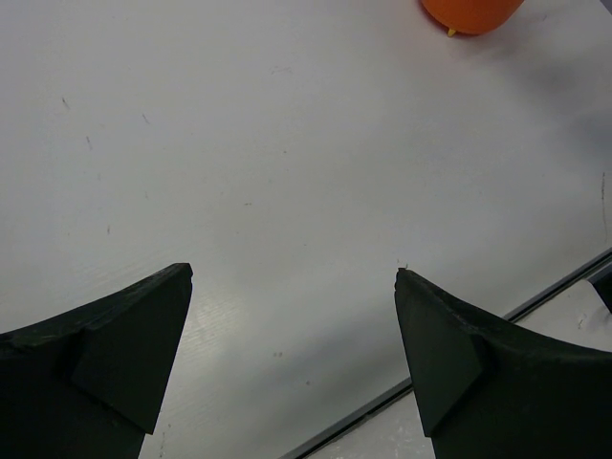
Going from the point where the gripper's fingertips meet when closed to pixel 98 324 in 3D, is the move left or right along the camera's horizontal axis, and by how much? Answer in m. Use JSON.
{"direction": "left", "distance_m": 0.042}

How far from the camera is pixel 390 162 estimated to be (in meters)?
0.451

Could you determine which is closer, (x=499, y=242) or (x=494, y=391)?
(x=494, y=391)

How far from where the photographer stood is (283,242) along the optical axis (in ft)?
1.322

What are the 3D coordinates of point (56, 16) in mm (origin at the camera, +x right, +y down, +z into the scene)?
(-292, -253, 435)

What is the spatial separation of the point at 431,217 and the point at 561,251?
172 millimetres

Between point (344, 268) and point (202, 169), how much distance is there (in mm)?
189

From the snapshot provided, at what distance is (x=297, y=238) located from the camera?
40.6cm

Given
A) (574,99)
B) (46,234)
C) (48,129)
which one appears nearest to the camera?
(46,234)

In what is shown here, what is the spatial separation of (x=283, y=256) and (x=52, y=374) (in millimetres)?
329

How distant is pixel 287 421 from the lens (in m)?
0.356

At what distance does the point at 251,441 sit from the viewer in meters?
0.346

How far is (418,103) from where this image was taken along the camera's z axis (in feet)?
1.582

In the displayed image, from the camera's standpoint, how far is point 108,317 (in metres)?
0.090

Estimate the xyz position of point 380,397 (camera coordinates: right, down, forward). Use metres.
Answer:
(0.074, 0.165, 0.376)

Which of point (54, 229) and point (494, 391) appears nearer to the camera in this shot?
point (494, 391)

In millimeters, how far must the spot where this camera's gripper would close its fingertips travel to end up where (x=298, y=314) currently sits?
244

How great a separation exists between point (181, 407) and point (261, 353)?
3.43 inches

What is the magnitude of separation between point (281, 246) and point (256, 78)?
0.692ft

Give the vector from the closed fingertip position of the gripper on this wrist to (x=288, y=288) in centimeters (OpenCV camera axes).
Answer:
(-1.2, 4.1, 24.1)

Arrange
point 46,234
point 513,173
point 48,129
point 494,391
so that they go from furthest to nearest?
point 513,173 > point 48,129 > point 46,234 > point 494,391

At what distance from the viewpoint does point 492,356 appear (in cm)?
7.1

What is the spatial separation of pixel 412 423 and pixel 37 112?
19.97 inches

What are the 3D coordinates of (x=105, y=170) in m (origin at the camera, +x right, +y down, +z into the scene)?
(-0.211, -0.066, 0.394)

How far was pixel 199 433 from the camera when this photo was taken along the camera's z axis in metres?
0.341

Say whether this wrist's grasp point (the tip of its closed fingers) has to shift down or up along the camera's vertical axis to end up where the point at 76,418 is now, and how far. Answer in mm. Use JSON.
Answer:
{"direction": "down", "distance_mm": 22}

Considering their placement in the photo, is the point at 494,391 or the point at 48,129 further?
the point at 48,129
